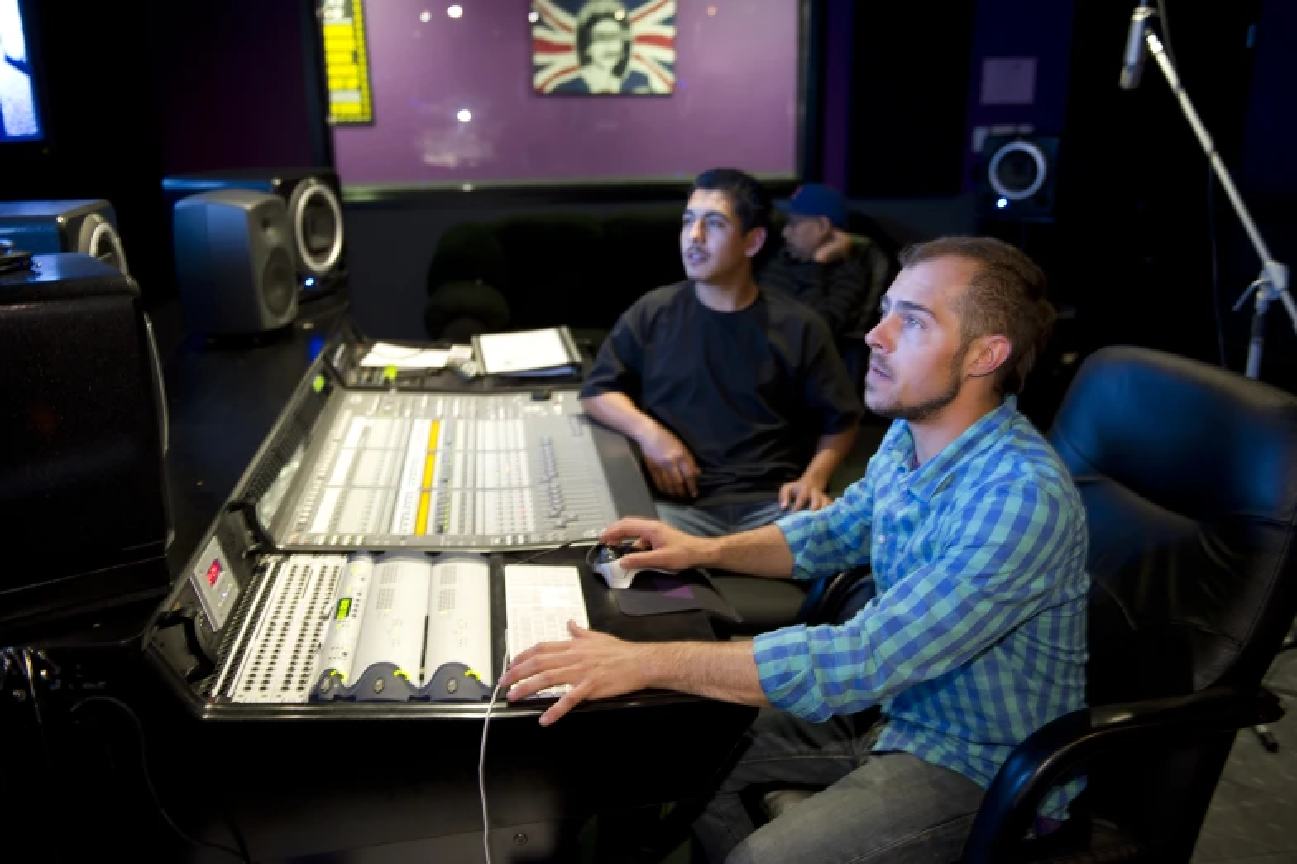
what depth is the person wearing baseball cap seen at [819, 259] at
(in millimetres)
About 4279 millimetres.

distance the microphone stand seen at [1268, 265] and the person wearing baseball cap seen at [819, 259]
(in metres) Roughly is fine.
About 1.31 metres apart.

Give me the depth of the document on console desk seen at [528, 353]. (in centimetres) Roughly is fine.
Estimated at 325 centimetres.

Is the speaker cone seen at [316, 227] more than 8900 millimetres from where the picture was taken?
No.

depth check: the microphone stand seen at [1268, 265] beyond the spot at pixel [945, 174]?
No.

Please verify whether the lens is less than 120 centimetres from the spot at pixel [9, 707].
No.

